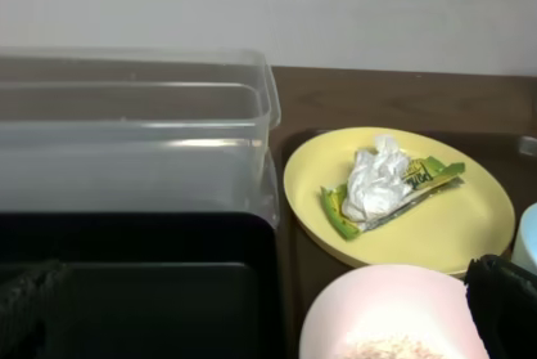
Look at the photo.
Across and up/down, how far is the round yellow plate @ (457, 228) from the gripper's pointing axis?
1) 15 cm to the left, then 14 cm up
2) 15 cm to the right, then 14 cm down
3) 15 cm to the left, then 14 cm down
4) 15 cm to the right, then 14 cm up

2

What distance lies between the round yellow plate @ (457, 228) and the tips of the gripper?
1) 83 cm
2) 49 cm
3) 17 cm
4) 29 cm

4

